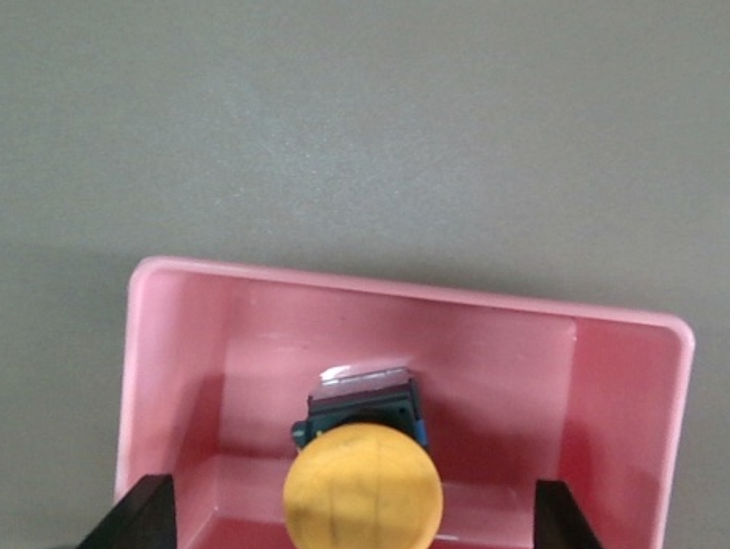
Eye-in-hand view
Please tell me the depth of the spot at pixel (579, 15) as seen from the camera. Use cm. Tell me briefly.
The depth at the spot at pixel (579, 15) is 21.5 centimetres.
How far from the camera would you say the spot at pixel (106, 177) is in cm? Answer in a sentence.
The distance from the camera to the spot at pixel (106, 177) is 22.6 centimetres.
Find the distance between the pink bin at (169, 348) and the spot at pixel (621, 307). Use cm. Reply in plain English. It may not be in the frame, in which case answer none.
Straight-line distance, the pink bin at (169, 348) to the spot at pixel (621, 307): 15.7 centimetres.
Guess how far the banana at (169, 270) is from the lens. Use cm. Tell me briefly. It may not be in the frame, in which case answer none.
none
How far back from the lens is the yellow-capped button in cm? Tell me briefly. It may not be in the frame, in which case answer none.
The depth at the yellow-capped button is 14.6 centimetres.
